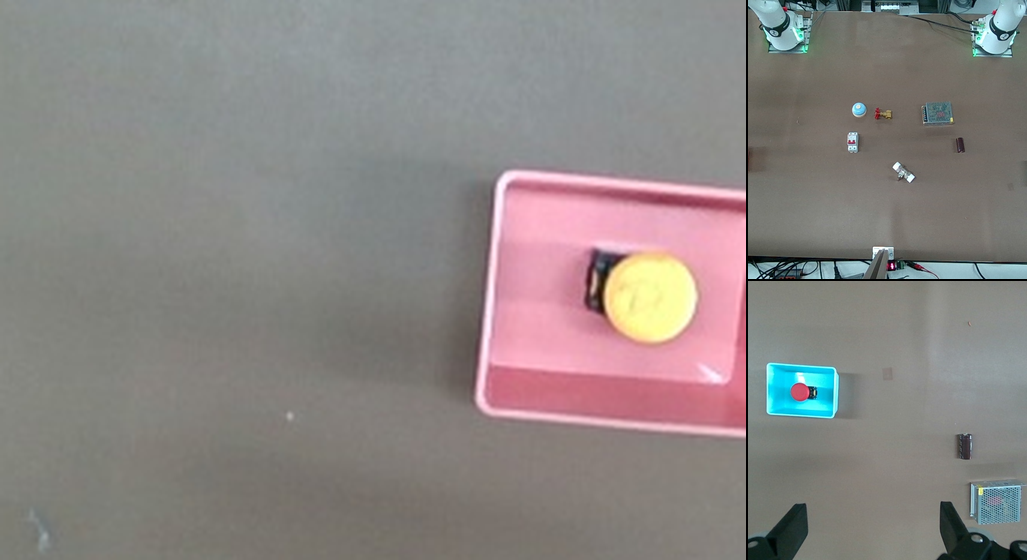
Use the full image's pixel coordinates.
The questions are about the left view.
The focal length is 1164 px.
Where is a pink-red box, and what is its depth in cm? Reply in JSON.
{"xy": [642, 400], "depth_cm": 55.4}
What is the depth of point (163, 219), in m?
0.574
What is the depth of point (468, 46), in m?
0.566
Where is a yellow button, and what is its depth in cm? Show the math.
Pixel: (648, 300)
Opposite edges: (598, 298), (696, 298)
Span in pixels = 696 - 598 = 98 px
Physical span ≈ 4.3 cm
Distance from the camera = focal length · physical span / span in pixels = 1164 · 4.3 / 98 = 51.1 cm
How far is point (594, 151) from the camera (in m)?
0.572
